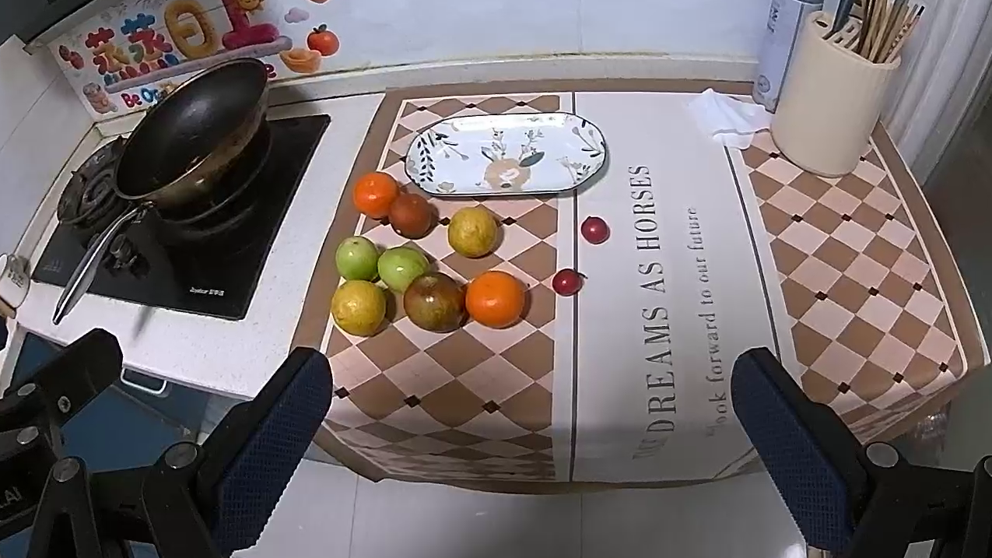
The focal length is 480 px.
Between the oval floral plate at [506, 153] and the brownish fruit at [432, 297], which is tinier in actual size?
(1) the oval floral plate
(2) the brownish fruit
2

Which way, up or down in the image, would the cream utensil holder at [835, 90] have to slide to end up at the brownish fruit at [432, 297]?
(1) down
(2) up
1

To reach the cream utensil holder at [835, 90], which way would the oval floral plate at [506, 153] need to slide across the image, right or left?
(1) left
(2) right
2

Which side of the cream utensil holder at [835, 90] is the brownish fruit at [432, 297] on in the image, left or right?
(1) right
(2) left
2

